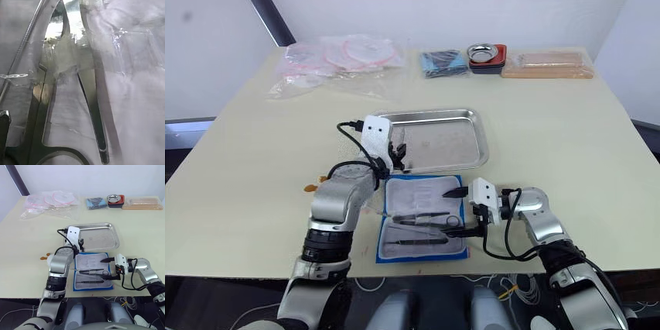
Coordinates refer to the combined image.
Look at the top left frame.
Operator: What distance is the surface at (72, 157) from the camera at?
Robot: 93 mm.
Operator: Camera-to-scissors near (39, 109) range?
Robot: 108 mm.
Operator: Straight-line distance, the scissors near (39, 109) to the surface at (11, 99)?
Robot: 14 mm.
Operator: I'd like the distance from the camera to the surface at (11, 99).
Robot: 113 mm.
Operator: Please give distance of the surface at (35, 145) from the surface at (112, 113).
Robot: 32 mm.
